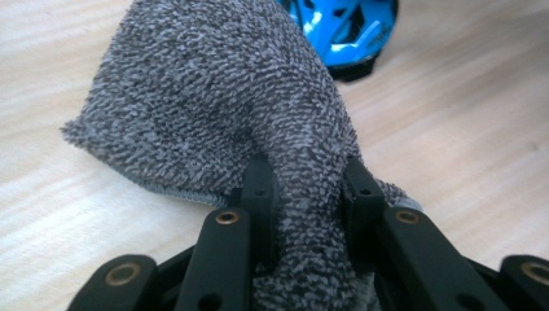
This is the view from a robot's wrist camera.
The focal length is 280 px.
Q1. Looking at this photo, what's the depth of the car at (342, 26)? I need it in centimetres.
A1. 12.2 centimeters

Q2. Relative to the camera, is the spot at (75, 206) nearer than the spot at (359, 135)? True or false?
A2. true

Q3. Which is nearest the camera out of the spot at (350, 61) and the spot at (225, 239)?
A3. the spot at (225, 239)

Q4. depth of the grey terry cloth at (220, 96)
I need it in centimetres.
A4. 8.1 centimeters

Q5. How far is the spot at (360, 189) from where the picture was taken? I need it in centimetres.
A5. 7.2 centimeters

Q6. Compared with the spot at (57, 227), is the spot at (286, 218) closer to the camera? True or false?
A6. true

